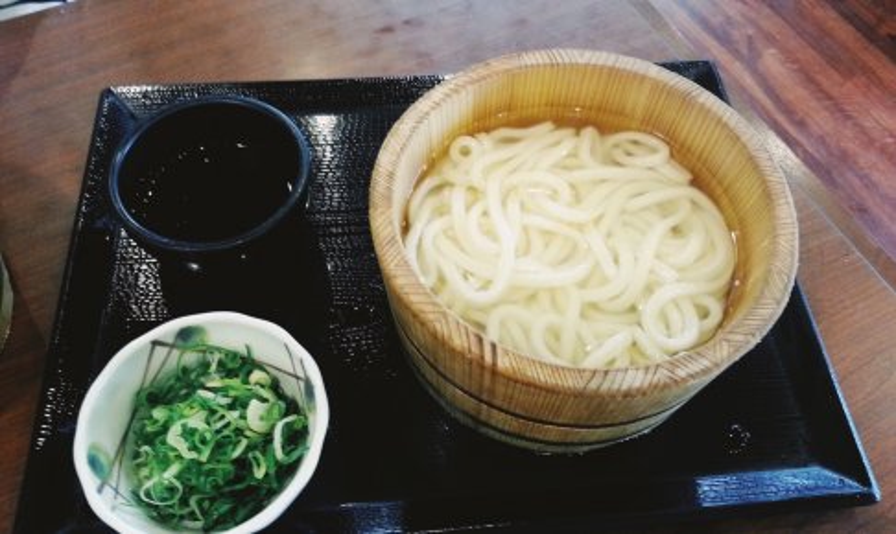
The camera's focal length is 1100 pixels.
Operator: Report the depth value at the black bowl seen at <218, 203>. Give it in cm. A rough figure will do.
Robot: 54 centimeters.
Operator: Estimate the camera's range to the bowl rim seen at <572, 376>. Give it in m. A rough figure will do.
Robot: 0.43 meters.
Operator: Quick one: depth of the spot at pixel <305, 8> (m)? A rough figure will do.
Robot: 0.71 meters.
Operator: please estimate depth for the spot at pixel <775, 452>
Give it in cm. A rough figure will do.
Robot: 51 centimeters.
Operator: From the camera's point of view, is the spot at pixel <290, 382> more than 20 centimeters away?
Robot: Yes.
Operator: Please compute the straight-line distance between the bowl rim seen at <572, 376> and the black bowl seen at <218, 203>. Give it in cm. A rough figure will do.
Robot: 21 centimeters.
